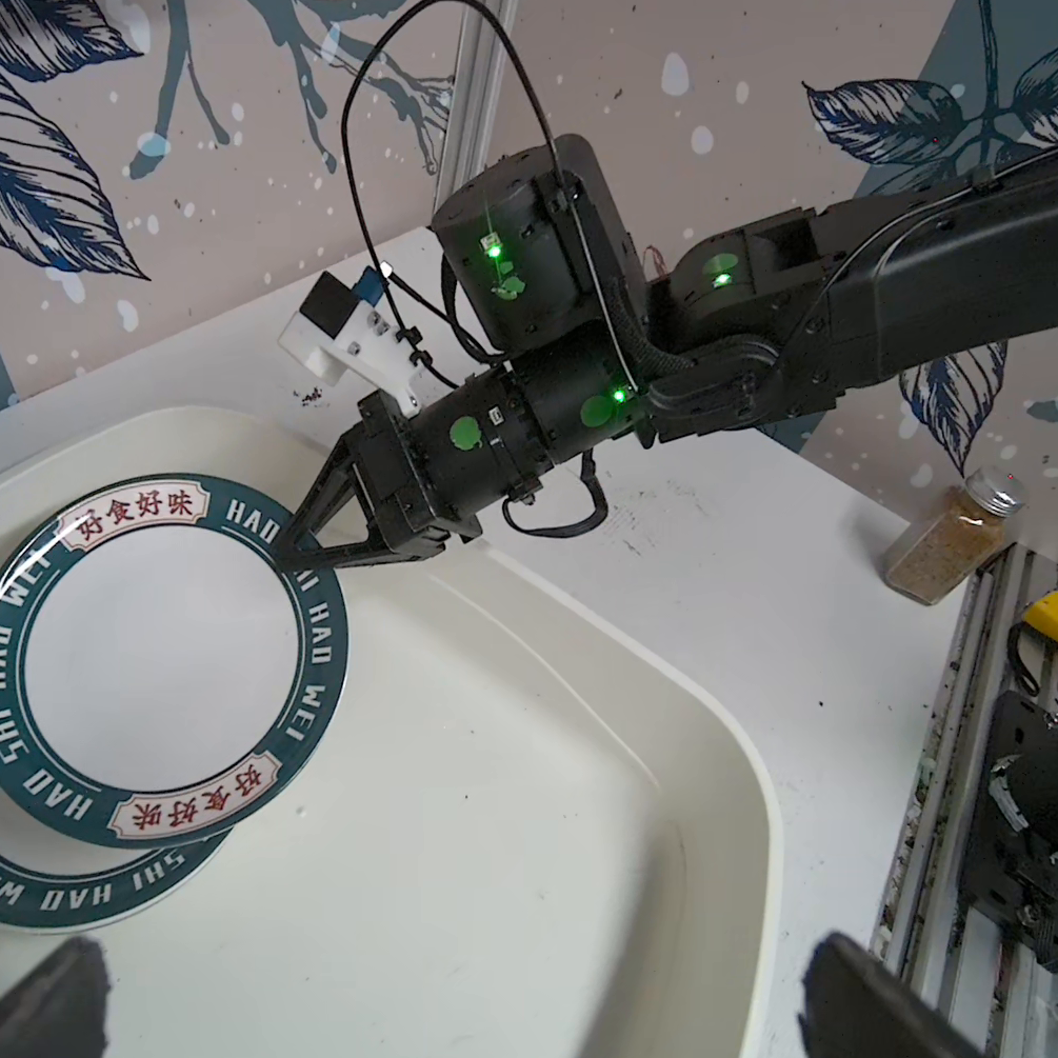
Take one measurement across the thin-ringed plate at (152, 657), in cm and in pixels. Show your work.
Actual span ≈ 18.4 cm
Edges: (47, 520), (260, 805)
Span in pixels = √((260 − 47)² + (805 − 520)²) = 356 px
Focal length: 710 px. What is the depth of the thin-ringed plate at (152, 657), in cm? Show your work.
Distance = focal length × actual span / span in pixels = 710 × 18.4 / 356 = 36.7 cm
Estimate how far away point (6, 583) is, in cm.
36.5
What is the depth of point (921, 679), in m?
0.580
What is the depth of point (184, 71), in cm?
56.6
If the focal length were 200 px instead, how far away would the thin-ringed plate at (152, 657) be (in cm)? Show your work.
Distance = focal length × actual span / span in pixels = 200 × 18.4 / 356 = 10.3 cm
